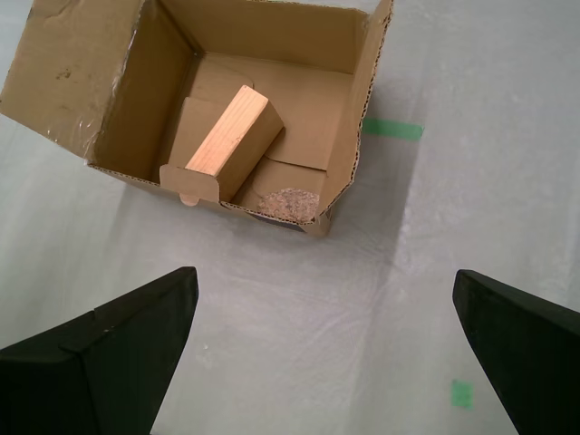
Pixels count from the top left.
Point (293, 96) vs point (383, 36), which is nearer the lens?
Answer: point (383, 36)
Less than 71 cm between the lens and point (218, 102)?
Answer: Yep
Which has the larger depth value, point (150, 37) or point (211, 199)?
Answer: point (150, 37)
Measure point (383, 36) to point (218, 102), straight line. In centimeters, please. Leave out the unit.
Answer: 26.7
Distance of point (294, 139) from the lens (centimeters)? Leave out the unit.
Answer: 41.6
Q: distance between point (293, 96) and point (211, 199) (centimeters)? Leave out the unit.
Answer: 19.3
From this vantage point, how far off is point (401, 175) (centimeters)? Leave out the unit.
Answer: 39.1
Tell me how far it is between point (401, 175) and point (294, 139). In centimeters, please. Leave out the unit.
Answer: 13.1
